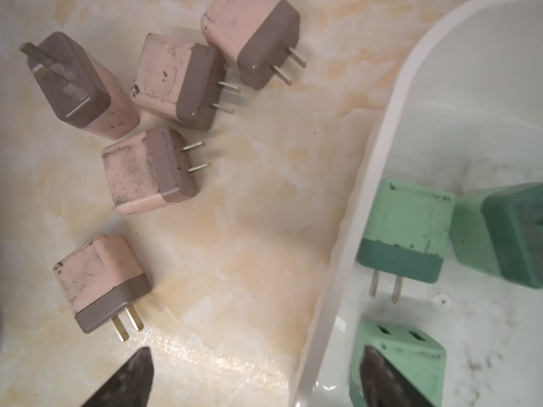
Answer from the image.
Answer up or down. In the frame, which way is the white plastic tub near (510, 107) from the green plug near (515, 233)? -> up
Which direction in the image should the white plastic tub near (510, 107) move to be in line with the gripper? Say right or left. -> left
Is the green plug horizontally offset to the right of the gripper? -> yep
